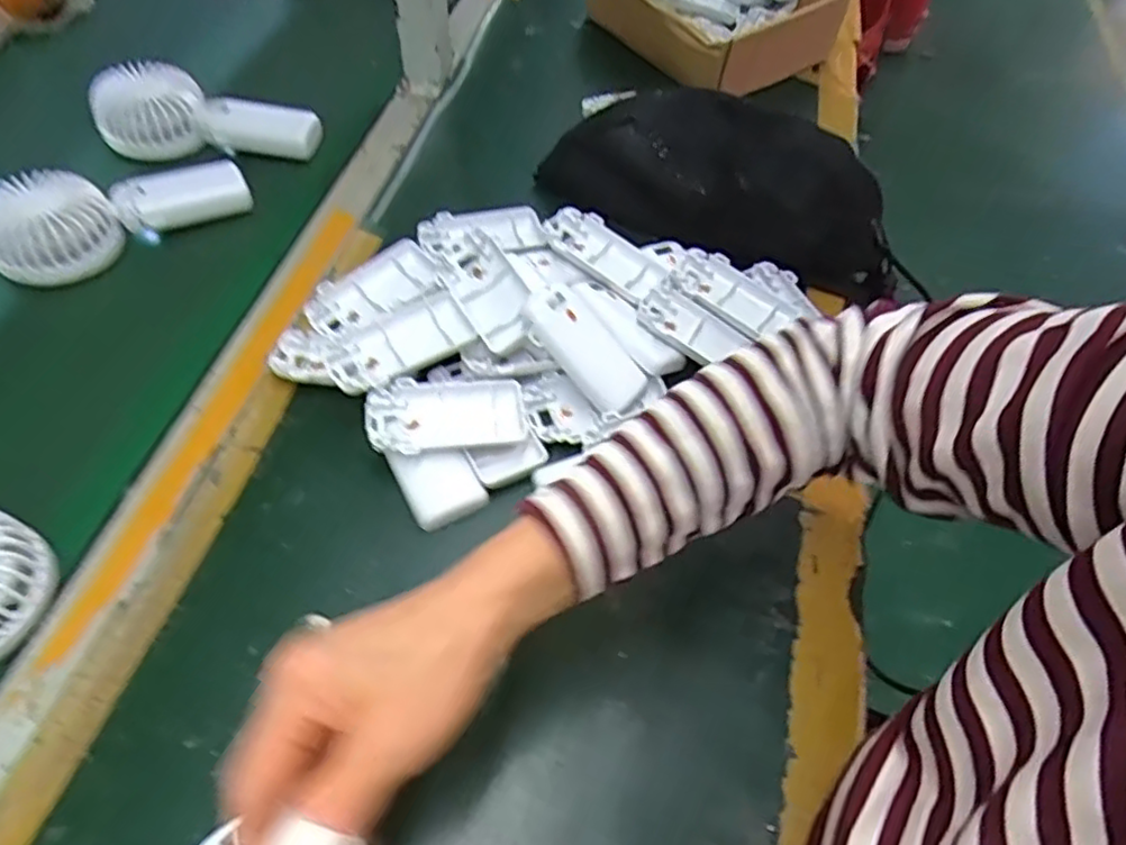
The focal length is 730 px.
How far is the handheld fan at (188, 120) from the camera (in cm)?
62.1
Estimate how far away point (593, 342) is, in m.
0.467
